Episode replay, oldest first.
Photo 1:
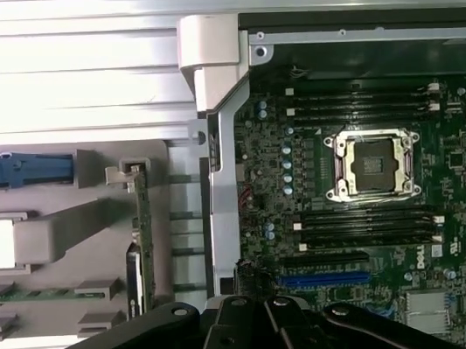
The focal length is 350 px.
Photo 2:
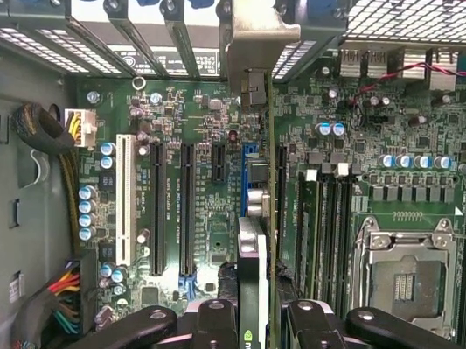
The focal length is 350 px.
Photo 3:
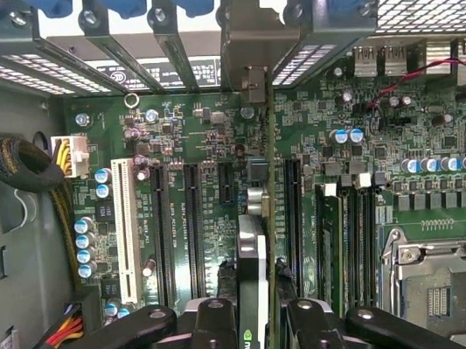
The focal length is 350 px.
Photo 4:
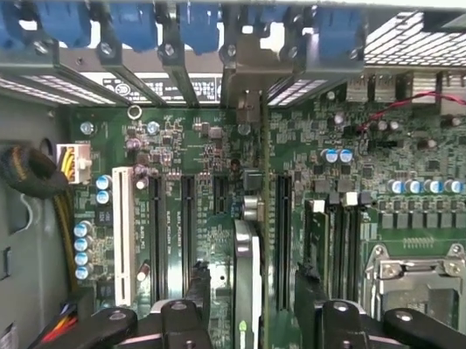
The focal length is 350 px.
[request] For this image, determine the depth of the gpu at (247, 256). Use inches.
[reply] Roughly 6.1 inches.
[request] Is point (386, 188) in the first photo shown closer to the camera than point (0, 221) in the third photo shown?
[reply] No.
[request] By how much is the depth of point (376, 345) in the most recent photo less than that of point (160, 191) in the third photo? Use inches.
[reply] 4.8 inches.
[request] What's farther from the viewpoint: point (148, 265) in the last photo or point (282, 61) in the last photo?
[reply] Point (148, 265) in the last photo.
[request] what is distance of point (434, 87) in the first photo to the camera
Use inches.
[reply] Roughly 13.3 inches.
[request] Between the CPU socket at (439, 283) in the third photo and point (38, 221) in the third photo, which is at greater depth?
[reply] The CPU socket at (439, 283) in the third photo.
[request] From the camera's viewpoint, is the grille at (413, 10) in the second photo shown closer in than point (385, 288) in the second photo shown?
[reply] Yes.
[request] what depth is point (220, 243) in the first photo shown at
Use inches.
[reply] Roughly 8.2 inches.
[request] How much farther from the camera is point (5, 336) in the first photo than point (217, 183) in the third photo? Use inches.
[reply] 5.4 inches.
